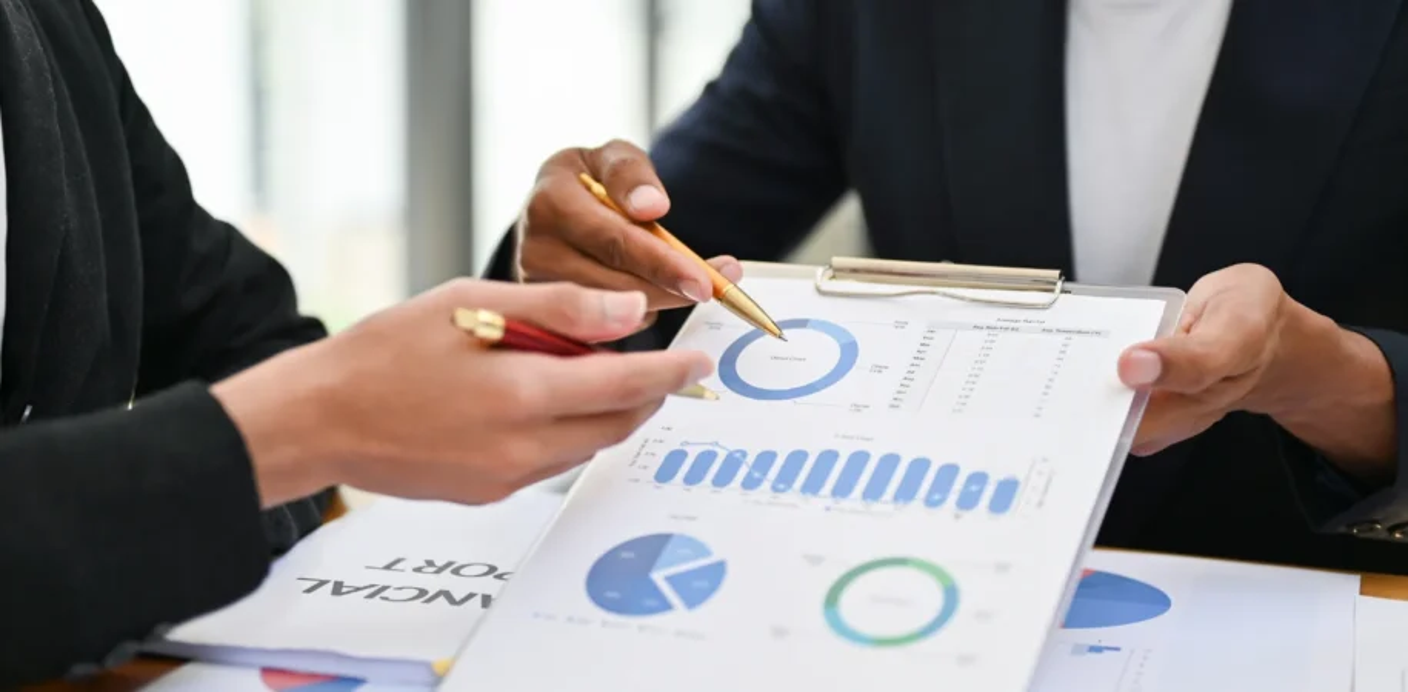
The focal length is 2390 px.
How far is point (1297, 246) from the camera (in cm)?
146.1
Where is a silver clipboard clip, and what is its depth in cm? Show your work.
Pixel: (936, 282)
Edge pixels: (816, 276), (1062, 288)
Span in the image = √((1062 − 816)² + (288 − 276)²) = 246 px
Physical span ≈ 12.9 cm
Depth = focal length × physical span / span in the image = 2390 × 12.9 / 246 = 125.3 cm
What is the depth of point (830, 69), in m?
1.626
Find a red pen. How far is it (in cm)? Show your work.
Pixel: (537, 342)
Edge pixels: (454, 314), (716, 394)
Span in the image = √((716 − 454)² + (394 − 314)²) = 274 px
Physical span ≈ 12.2 cm
Depth = focal length × physical span / span in the image = 2390 × 12.2 / 274 = 106.4 cm
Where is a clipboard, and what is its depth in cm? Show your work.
Pixel: (999, 297)
Edge pixels: (744, 263), (1144, 411)
Span in the image = √((1144 − 744)² + (411 − 263)²) = 427 px
Physical span ≈ 22.2 cm
Depth = focal length × physical span / span in the image = 2390 × 22.2 / 427 = 124.3 cm
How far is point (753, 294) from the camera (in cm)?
127.2
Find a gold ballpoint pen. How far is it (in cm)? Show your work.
Pixel: (716, 279)
Edge pixels: (579, 174), (785, 339)
Span in the image = √((785 − 579)² + (339 − 174)²) = 264 px
Physical span ≈ 13.7 cm
Depth = focal length × physical span / span in the image = 2390 × 13.7 / 264 = 124.0 cm
